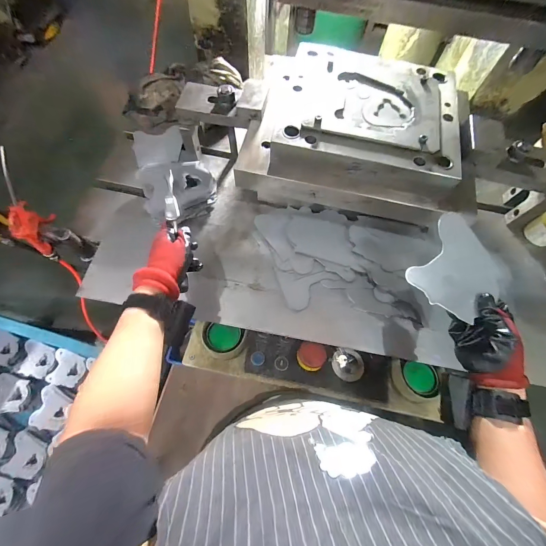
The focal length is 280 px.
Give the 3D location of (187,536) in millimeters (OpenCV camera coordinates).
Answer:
(-55, 170, 181)

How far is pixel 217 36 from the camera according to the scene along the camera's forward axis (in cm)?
74.7

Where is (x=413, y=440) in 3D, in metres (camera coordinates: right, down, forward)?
(0.131, 0.157, 0.263)

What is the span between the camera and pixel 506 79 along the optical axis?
27.74 inches

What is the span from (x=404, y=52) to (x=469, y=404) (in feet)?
5.104

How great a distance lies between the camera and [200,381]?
52.11 inches

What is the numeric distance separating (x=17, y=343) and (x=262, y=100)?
1.406 meters

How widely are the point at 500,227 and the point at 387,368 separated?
1.395 ft

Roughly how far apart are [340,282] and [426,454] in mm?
359

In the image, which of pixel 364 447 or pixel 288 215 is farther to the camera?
pixel 288 215

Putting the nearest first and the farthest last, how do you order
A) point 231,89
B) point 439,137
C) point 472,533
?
1. point 472,533
2. point 439,137
3. point 231,89

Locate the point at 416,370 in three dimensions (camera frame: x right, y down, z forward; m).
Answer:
(0.298, 0.201, 0.585)

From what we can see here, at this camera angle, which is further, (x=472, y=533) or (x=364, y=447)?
(x=364, y=447)

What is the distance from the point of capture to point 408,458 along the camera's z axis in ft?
0.778

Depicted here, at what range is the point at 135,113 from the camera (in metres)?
0.719

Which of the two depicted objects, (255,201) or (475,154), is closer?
(475,154)

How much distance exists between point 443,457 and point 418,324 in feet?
1.145

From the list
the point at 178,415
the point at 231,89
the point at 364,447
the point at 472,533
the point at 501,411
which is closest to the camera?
the point at 472,533

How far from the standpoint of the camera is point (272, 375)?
58.9 cm

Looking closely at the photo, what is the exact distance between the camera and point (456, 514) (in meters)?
0.188

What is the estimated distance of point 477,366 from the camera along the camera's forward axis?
40.2 cm

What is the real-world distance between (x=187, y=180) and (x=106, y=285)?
276 millimetres

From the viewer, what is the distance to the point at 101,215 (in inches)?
24.68
